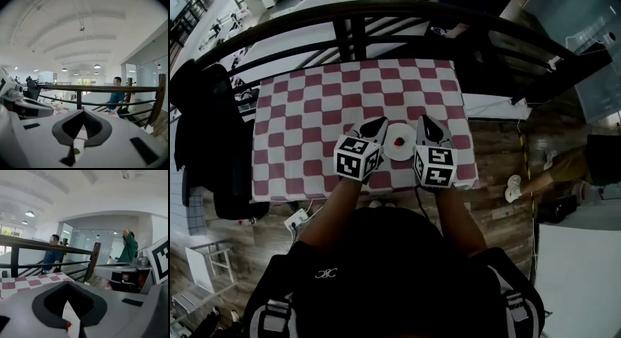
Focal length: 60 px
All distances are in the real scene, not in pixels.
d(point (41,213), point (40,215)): 0.39 m
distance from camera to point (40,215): 3.91 m
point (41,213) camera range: 3.65 m
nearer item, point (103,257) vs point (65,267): Point (65,267)
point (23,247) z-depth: 0.32 m
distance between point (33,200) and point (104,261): 5.66 m
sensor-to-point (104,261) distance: 3.45 m
